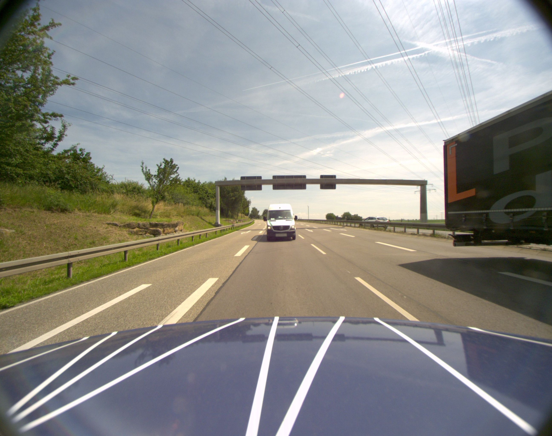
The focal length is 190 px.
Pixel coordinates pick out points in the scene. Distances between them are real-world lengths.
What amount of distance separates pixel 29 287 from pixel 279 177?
82.7ft

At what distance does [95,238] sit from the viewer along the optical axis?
942 centimetres

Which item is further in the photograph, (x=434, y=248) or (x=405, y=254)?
(x=434, y=248)

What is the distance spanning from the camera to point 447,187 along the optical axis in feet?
20.9

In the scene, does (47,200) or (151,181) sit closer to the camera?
(47,200)

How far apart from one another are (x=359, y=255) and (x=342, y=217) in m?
20.8

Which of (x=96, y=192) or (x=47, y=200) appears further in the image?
(x=96, y=192)

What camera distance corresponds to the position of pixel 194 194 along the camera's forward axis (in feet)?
98.7

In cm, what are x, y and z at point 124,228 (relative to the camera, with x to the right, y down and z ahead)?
(-878, 46, 1117)

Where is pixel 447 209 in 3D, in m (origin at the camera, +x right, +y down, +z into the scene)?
(5.61, -0.36, 6.36)

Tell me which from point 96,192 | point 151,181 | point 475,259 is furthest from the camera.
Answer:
point 151,181

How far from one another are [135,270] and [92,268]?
211 cm

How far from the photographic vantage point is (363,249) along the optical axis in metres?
9.33

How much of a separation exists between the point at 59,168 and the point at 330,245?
16.3 meters

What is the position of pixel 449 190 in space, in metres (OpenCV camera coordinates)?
(5.66, -0.98, 6.35)

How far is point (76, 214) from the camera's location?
1029cm

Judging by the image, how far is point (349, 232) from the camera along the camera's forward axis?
18458 mm

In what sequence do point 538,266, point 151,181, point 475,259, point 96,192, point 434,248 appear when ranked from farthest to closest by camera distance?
point 151,181 > point 96,192 > point 434,248 > point 475,259 > point 538,266

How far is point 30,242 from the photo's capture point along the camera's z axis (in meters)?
7.01

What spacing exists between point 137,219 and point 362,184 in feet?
84.4

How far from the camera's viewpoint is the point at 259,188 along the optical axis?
90.9 feet

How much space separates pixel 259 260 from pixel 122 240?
821cm

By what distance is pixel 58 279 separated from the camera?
19.7ft
